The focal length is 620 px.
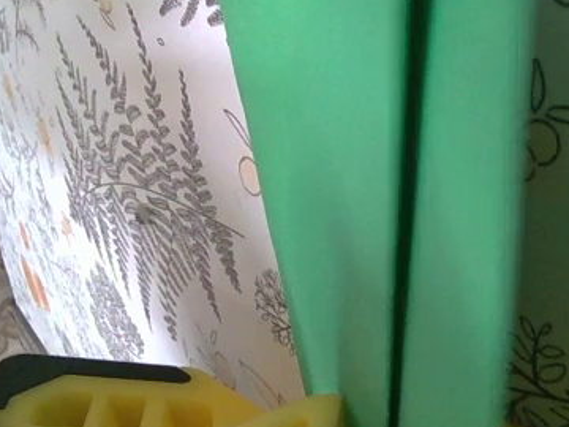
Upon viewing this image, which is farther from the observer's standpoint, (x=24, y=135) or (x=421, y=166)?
(x=24, y=135)

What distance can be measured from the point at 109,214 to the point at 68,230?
8.0 centimetres

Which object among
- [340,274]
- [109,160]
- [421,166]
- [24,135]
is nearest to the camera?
[421,166]

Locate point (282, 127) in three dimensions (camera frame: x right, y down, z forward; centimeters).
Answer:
(0.0, -1.3, 9.6)

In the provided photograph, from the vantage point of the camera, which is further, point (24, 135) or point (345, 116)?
point (24, 135)

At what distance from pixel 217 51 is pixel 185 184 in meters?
0.04

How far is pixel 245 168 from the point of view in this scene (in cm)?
12.1

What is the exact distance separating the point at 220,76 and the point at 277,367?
6.3 cm

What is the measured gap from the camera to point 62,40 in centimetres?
20.5

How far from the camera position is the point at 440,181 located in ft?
0.19

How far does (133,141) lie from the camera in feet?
0.57

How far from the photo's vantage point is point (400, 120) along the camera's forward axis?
0.210 ft

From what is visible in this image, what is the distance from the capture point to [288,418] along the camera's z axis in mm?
82

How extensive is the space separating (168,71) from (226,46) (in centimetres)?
3.1

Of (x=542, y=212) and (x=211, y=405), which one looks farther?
(x=211, y=405)

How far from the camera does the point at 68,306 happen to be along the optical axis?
1.160 ft

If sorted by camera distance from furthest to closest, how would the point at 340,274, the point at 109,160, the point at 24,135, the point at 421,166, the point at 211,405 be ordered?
the point at 24,135, the point at 109,160, the point at 211,405, the point at 340,274, the point at 421,166

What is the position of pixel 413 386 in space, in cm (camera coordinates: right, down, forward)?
(1.5, 2.0, 7.0)

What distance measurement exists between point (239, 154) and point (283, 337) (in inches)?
1.51

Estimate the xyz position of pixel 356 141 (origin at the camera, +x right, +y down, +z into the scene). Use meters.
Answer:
(0.009, -0.009, 0.074)

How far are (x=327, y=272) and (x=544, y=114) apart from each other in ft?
0.13

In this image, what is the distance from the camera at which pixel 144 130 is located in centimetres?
16.4

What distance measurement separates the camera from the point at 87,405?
13.1cm
